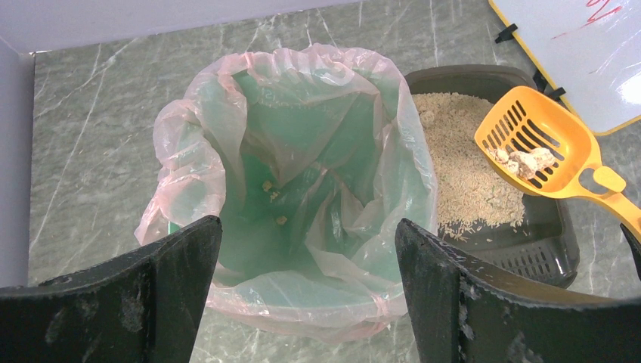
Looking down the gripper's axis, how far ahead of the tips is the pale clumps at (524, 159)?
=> 0.154 m
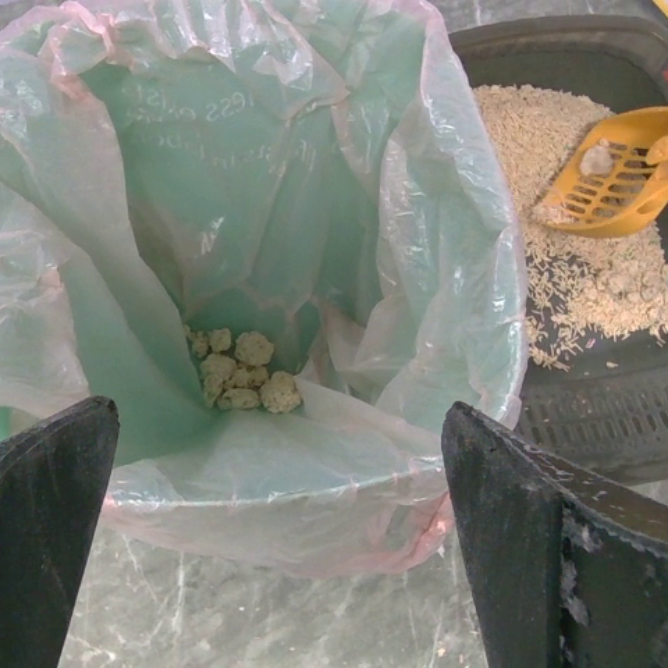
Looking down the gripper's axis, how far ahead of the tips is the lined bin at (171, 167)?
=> 0.203 m
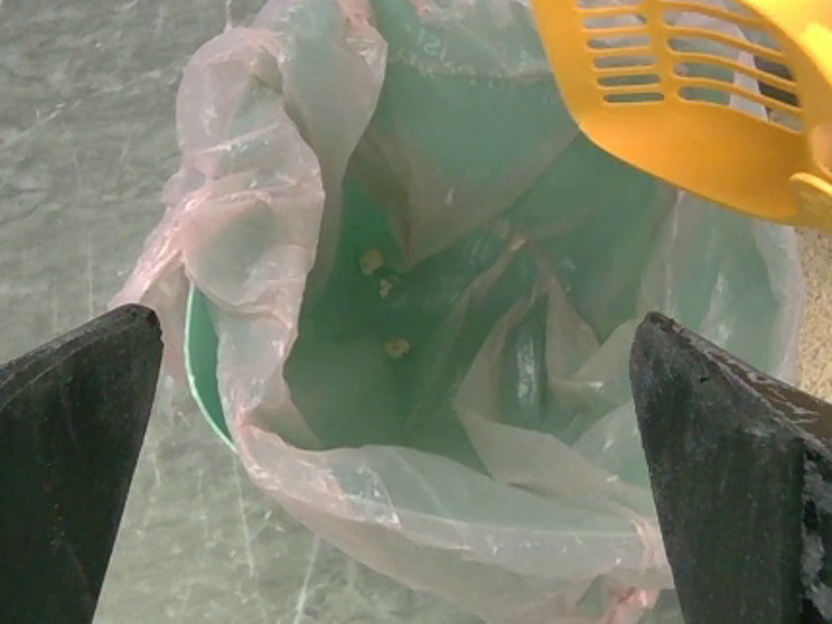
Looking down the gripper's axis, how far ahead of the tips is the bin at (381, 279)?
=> 0.217 m
